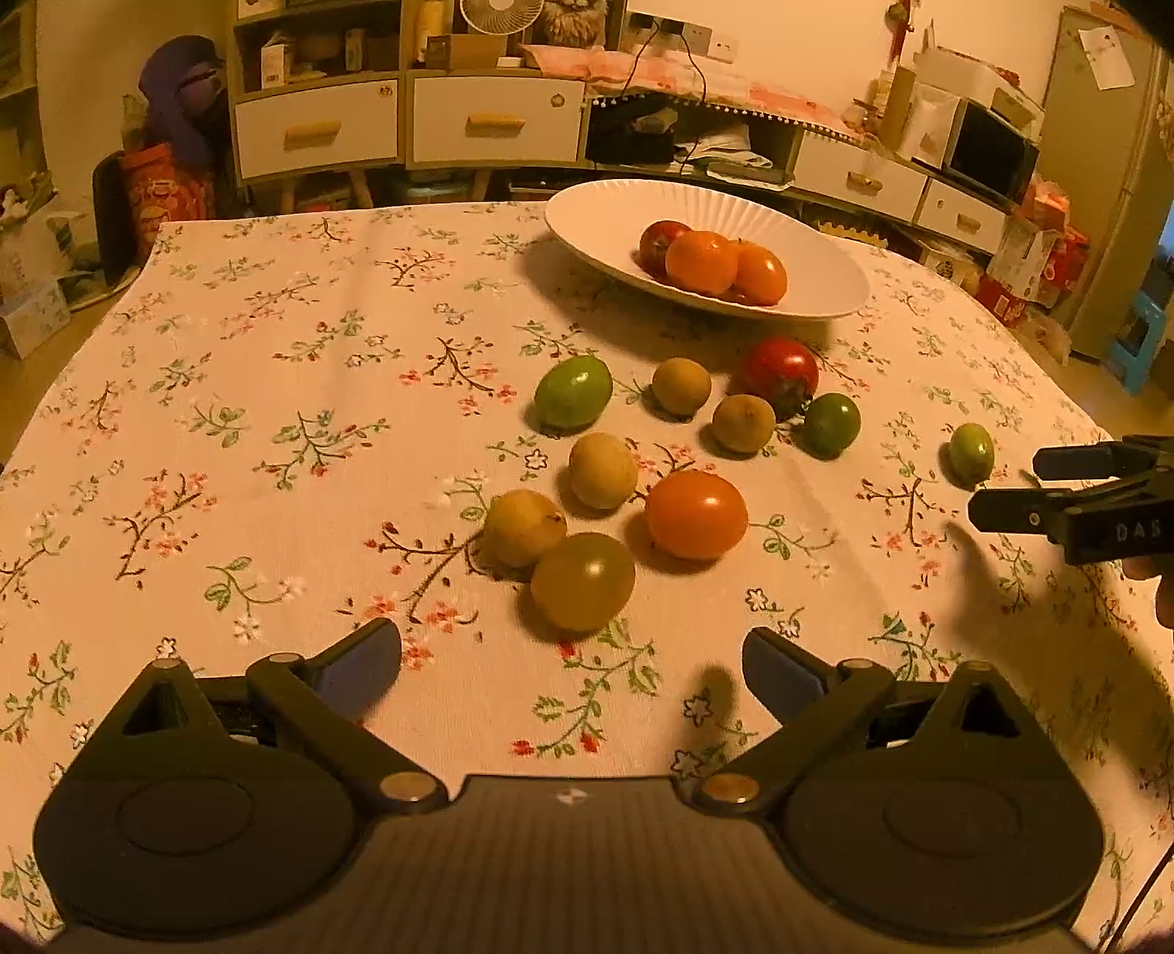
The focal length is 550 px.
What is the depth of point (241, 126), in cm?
79.8
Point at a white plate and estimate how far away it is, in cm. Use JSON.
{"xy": [601, 220], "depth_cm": 33.7}
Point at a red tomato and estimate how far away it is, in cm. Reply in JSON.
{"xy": [780, 369], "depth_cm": 23.3}
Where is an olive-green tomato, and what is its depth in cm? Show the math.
Pixel: (572, 395)
Opposite edges: (536, 413), (610, 375)
Size in the image = sqrt((610 - 536)^2 + (413 - 375)^2) = 83 px
Actual size ≈ 3.5 cm
Distance = focal length * actual size / size in the image = 550 * 3.5 / 83 = 23.2 cm
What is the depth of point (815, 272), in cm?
32.6
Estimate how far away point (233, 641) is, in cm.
14.7
